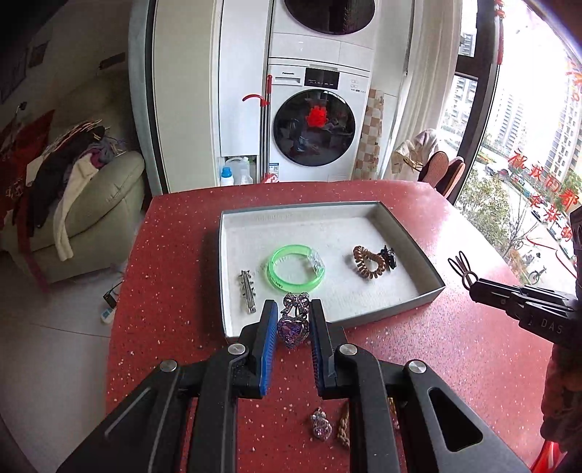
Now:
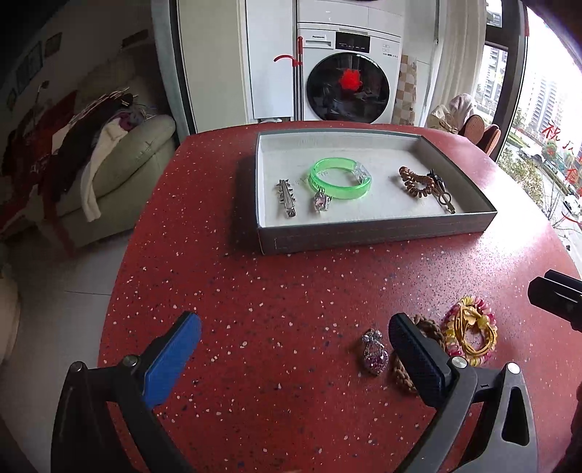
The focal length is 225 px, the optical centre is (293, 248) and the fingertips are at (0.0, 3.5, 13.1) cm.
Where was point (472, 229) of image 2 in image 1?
[419, 303]
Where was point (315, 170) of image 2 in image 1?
[273, 262]
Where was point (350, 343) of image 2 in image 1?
[303, 418]
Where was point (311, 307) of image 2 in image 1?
[272, 392]
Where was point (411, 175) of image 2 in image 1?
[364, 254]
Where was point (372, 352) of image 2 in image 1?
[319, 425]
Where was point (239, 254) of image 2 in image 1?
[211, 347]
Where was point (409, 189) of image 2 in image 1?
[361, 271]
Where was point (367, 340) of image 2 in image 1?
[314, 418]
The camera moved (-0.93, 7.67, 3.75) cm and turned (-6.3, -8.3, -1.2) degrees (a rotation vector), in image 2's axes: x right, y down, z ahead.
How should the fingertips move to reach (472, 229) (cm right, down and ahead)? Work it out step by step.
Match in image 1: (419, 303)
Lens distortion: too large to triangulate
Depth ≈ 21.0 cm
Right of the camera ≈ 21.9 cm
Down from the camera ≈ -2.4 cm
Offset = (right, down, depth) - fingertips = (21.9, -2.4, 21.0) - (0.0, 3.5, 13.1) = (21.9, -5.9, 7.9) cm
Between the fingers? no
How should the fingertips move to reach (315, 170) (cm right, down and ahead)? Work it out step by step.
Match in image 1: (273, 262)
Lens distortion: small
Corrected for the turn = (273, 262) rotated by (6.3, 8.3, 1.2) degrees = (306, 237)
Parallax in y = 237 - 170 = 67 px
Pixels from centre = 237 - 248 = -11 px
Depth = (focal length · move down - pixels from centre · move ahead) / parallax = (225 · 7.67 - (-11) · 3.75) / 67 = (1725.75 - (-41.25)) / 67 = 1767 / 67 = 26.4 cm
Right of the camera ≈ 2.8 cm
Down from the camera ≈ -9.6 cm
Offset = (right, down, depth) - fingertips = (2.8, -9.6, 26.4) - (0.0, 3.5, 13.1) = (2.8, -13.1, 13.3) cm
Between the fingers? no
